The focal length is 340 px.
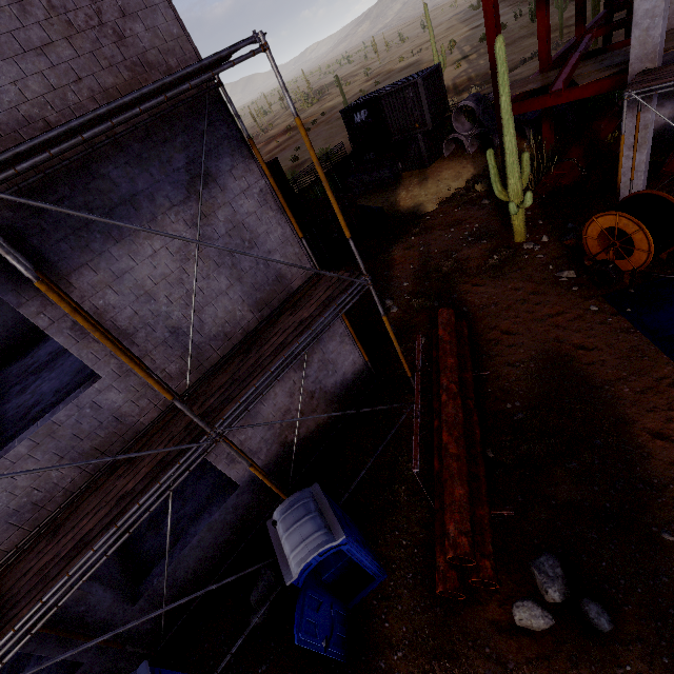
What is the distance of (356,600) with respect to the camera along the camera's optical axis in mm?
6543

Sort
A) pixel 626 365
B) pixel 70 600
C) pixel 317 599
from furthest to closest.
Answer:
pixel 626 365 > pixel 70 600 > pixel 317 599

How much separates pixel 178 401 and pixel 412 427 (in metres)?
6.03

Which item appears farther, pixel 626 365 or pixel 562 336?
pixel 562 336

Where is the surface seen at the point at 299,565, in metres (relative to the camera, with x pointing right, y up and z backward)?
(-0.58, -3.55, -5.25)

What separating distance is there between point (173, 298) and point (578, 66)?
15633 millimetres

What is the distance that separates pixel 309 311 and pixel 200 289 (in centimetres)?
208

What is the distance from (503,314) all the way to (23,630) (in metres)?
11.8

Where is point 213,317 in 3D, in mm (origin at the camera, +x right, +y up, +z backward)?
(-2434, 383, -6629)

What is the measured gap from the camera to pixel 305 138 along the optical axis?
5188mm

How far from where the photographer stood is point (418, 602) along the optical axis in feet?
20.4

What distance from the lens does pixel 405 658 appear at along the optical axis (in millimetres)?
5742

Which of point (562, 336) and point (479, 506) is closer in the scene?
point (479, 506)

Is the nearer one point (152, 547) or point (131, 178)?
point (131, 178)

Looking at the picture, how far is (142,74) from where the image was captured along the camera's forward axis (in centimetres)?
510

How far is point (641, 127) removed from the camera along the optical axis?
401 inches

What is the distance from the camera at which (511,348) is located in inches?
371

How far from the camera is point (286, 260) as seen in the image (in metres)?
7.45

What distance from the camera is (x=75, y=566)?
4.36 meters

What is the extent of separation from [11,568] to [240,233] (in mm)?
6370

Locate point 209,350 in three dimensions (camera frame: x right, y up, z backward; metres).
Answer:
(-2.55, -0.26, -6.71)

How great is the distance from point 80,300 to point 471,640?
8329mm

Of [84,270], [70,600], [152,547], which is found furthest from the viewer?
[152,547]
